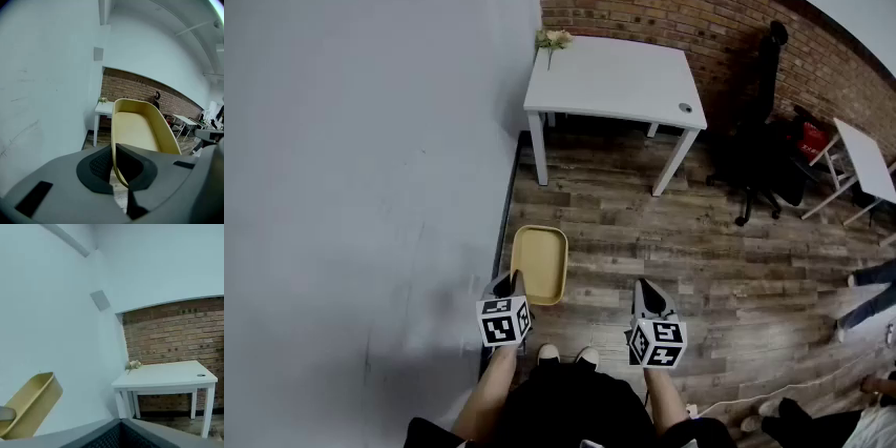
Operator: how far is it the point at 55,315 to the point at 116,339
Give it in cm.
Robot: 70.0 centimeters
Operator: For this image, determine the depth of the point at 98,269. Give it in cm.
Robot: 130.0 centimeters
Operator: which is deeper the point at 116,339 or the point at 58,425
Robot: The point at 116,339
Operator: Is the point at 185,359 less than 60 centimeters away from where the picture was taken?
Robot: No
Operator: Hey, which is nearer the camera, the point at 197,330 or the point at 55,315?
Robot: The point at 55,315
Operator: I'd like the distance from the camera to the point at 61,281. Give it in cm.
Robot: 92.8 centimeters
